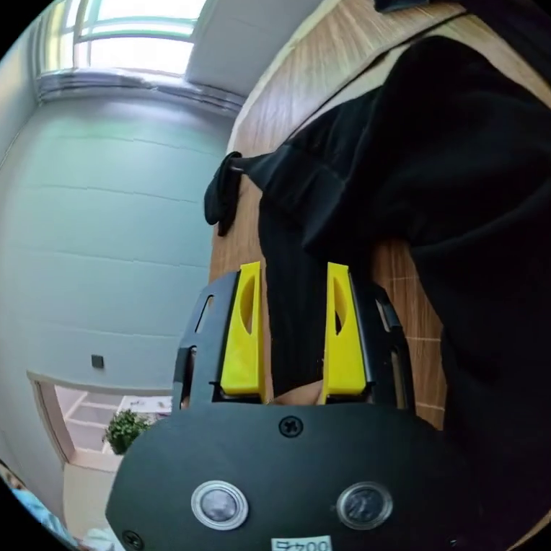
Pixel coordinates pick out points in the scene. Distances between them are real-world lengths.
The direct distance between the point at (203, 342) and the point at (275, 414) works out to 4.2 cm.
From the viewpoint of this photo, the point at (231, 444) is 4.1 cm away.
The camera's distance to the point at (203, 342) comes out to 7.6 cm.
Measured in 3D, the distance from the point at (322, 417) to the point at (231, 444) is 2.5 cm.
